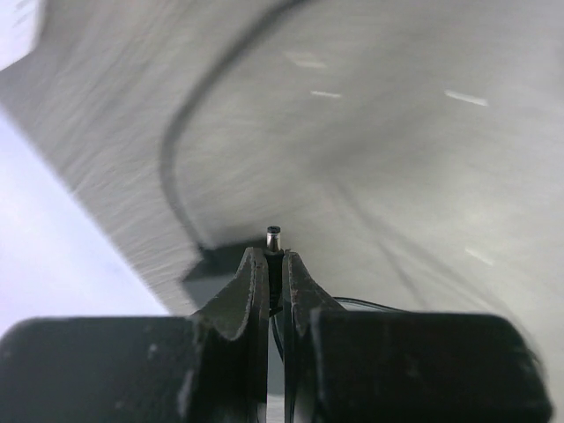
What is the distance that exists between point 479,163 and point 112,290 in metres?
0.325

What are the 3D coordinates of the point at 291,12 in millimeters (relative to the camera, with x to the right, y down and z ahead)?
(3, -83, 141)

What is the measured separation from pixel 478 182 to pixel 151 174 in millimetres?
196

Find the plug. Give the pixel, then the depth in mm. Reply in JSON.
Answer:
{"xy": [274, 236], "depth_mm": 138}

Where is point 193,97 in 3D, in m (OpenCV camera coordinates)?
(-0.048, -0.063, 0.186)

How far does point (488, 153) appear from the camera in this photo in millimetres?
135

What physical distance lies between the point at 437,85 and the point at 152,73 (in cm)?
14.6

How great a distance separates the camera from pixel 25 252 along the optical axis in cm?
30.4

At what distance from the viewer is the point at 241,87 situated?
0.170 m

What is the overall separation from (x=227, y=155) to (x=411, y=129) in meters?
0.100

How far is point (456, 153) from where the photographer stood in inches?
5.55

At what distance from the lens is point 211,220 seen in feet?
0.764

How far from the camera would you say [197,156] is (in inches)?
8.17

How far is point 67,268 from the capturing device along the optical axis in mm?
319

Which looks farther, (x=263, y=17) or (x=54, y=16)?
(x=54, y=16)

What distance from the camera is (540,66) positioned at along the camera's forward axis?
0.376 feet

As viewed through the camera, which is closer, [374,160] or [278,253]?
[278,253]

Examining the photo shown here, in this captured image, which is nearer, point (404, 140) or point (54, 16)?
point (404, 140)
